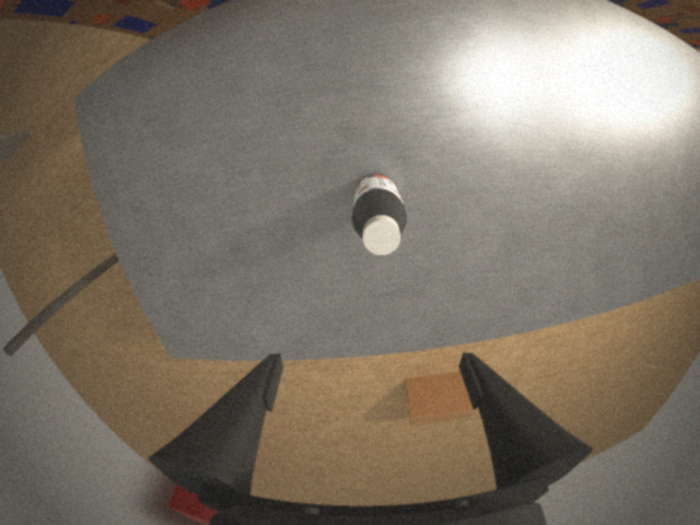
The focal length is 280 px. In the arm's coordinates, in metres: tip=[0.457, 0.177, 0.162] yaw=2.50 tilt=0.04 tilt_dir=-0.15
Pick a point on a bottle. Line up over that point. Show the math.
Bottle: at (381, 208)
Spot straight below the gripper: (370, 239)
Error right in the picture ≈ 0.009 m
Error up in the picture ≈ 0.018 m
Picture right, in the arm's axes = (cos(yaw), sin(yaw)) = (cos(2.50), sin(2.50)) = (-0.801, 0.598)
Picture up, in the arm's axes = (-sin(yaw), cos(yaw)) = (-0.598, -0.801)
Move = error right · picture right + error up · picture up = 0.009 · (-0.801, 0.598) + 0.018 · (-0.598, -0.801) = (-0.018, -0.009) m
Target = tip + move = (0.457, 0.177) + (-0.018, -0.009) = (0.439, 0.168) m
Length of the move = √((-0.018)² + (-0.009)²) = 0.02012 m
Lined up before the move (within 0.02 m)? 0.02012 ≥ 0.02, so no
